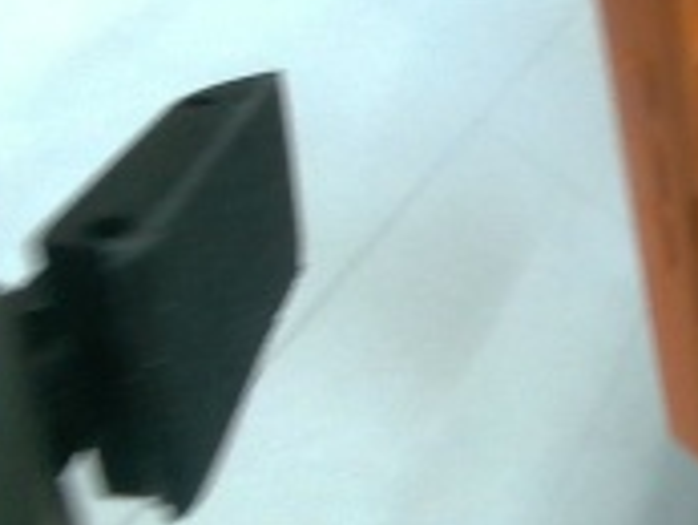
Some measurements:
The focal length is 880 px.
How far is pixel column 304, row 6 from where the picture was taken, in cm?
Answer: 35.2 centimeters.
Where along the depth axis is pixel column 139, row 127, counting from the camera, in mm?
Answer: 300 millimeters.
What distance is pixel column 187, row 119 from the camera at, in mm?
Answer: 100 millimeters.
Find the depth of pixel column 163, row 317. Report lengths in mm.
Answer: 87 millimeters.
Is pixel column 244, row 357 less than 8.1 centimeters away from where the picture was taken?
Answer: Nope.
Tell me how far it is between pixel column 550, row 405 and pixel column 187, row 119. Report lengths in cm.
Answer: 20.2 centimeters.
